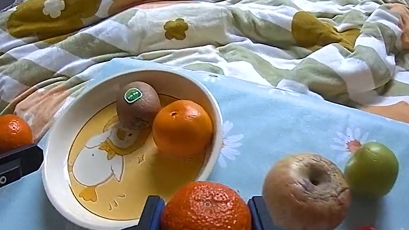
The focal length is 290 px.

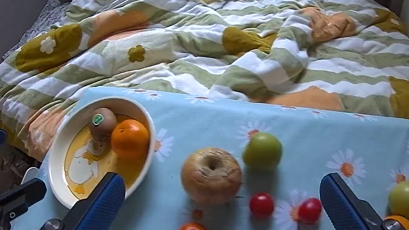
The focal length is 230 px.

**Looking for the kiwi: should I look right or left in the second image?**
left

